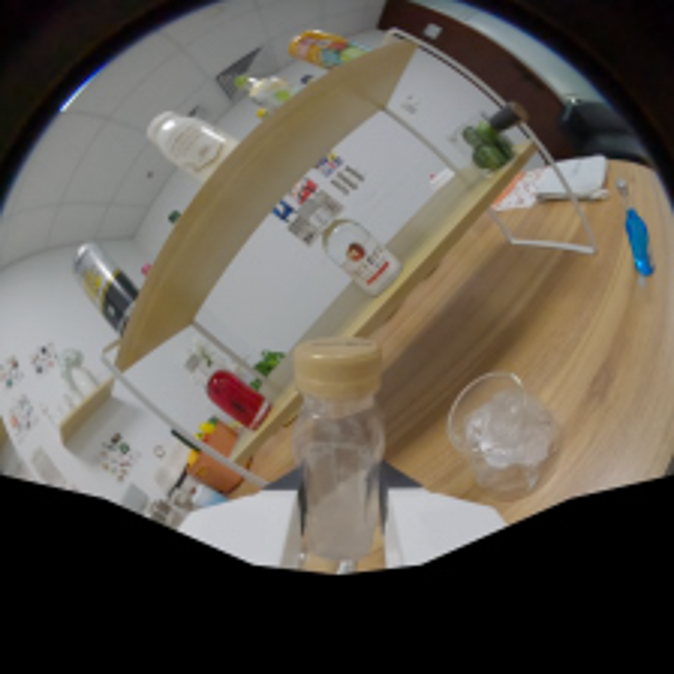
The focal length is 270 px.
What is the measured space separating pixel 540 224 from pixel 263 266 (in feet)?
6.306

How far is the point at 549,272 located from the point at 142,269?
1.884ft

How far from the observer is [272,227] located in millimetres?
1864

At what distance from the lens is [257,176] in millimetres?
206

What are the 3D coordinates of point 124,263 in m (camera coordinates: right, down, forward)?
(-1.664, -0.594, 1.479)

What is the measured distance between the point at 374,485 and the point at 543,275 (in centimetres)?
34.1

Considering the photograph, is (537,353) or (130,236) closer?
(537,353)

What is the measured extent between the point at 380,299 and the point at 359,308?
0.037 metres

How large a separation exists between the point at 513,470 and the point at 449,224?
19.5 cm

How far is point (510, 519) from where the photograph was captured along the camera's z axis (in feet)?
0.422

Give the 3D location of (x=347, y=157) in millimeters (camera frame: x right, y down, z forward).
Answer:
(81, -1413, 1696)

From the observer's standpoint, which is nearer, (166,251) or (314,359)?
(314,359)

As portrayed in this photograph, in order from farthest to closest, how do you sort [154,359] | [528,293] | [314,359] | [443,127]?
[443,127] → [154,359] → [528,293] → [314,359]

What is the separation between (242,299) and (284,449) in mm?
1686

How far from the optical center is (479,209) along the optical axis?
171mm

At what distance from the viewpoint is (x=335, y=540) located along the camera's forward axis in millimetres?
100

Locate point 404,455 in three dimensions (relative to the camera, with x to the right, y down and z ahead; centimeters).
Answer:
(8.1, 14.0, 28.5)

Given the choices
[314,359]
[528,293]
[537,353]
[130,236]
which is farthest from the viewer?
[130,236]

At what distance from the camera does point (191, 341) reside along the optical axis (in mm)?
1562

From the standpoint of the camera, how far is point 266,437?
23.3cm

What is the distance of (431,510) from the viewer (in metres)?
0.071

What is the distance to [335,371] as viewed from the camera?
8.5 cm
